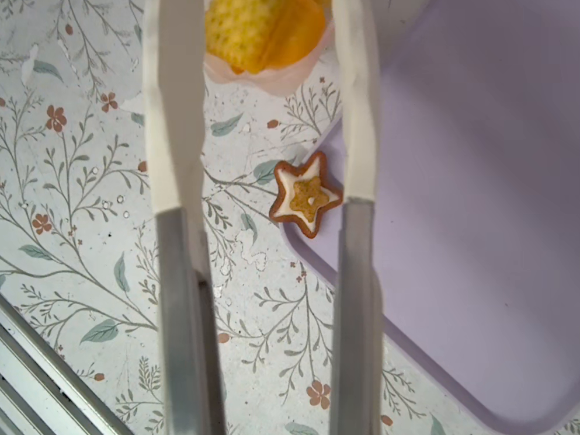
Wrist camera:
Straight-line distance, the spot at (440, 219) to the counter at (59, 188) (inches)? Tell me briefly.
Around 11.2 inches, point to point.

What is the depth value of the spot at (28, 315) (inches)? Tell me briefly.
12.0 inches from the camera.

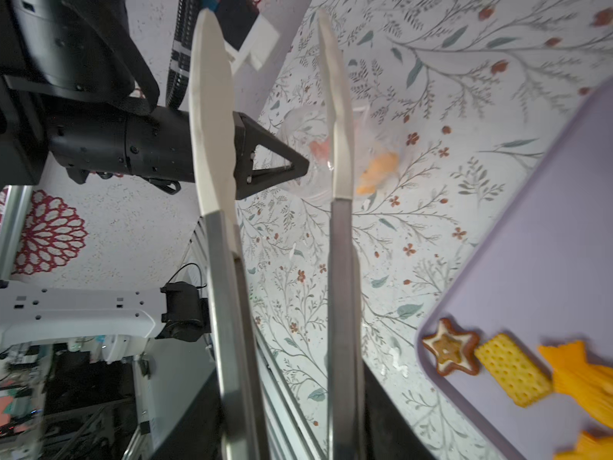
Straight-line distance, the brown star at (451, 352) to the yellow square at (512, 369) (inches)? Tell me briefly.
Around 1.8 inches, point to point.

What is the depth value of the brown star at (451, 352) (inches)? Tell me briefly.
10.1 inches from the camera.

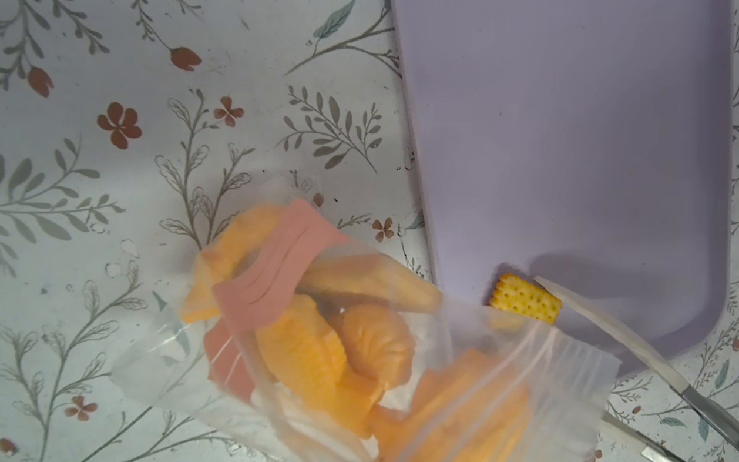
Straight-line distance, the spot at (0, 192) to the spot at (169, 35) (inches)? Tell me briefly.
Around 3.6 inches, point to point.

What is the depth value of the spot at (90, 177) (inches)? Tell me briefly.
7.1 inches from the camera.

